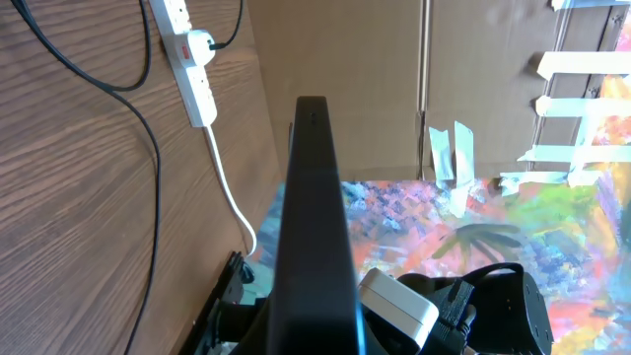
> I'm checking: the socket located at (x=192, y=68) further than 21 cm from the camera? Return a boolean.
True
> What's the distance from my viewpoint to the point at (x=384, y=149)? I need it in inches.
About 37.7 in from the camera.
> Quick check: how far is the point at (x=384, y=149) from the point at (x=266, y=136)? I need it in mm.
Estimated: 347 mm.
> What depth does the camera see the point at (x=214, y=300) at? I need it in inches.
Estimated at 23.2 in.
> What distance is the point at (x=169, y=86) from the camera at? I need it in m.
About 0.492 m.
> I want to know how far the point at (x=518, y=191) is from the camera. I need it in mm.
972 mm.
